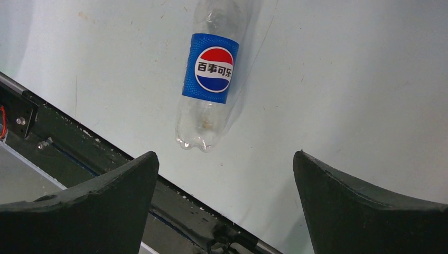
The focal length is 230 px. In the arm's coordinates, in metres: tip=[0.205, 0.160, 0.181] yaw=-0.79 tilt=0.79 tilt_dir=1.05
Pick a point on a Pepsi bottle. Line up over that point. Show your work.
Pepsi bottle: at (221, 15)
Spot straight below the gripper: (259, 124)
Offset right in the picture: about -0.051 m
Offset up in the picture: about 0.148 m
Picture right, in the arm's axes = (cos(yaw), sin(yaw)) = (cos(-0.79), sin(-0.79)) = (0.704, -0.710)
Picture up, in the arm's axes = (-sin(yaw), cos(yaw)) = (0.710, 0.704)
Move = offset right * picture right + offset up * picture up = -0.051 * (0.704, -0.710) + 0.148 * (0.710, 0.704) = (0.069, 0.140) m
Goal = tip + move = (0.205, 0.160) + (0.069, 0.140) = (0.274, 0.300) m
Length of the move = sqrt(0.069^2 + 0.140^2) = 0.156 m
Already lined up (within 0.02 m)? 0.156 >= 0.02, so no
